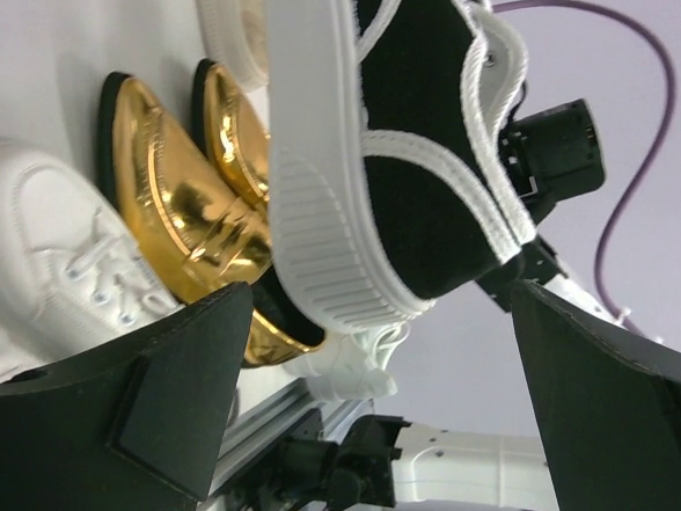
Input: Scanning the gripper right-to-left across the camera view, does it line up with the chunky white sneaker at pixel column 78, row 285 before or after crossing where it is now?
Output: after
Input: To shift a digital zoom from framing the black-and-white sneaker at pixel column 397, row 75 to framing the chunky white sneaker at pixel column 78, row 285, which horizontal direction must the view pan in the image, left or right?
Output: left
